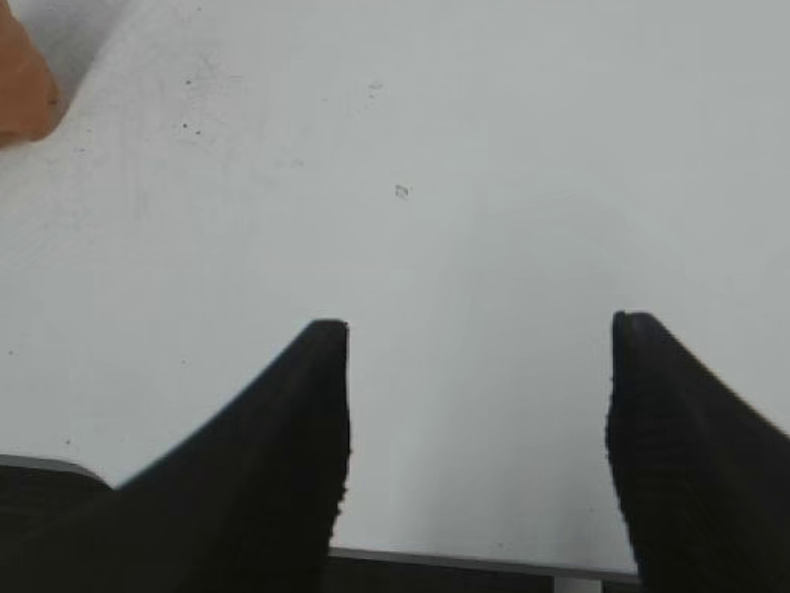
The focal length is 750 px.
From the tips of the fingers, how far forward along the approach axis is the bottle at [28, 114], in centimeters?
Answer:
approximately 30.8 centimeters
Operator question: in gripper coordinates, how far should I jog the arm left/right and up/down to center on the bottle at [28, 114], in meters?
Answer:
0.243 meters left / 0.048 meters down
